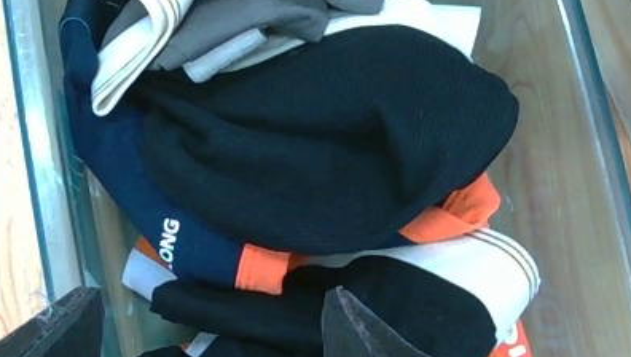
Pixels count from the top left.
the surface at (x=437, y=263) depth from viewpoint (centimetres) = 27
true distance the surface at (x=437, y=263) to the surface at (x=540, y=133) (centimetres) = 12
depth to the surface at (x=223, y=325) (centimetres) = 27
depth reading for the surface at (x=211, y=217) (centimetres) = 26
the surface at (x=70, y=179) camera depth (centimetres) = 26
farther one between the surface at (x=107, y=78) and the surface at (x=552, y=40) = surface at (x=552, y=40)
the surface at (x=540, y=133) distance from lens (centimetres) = 36
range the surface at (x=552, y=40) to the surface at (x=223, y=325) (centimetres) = 20
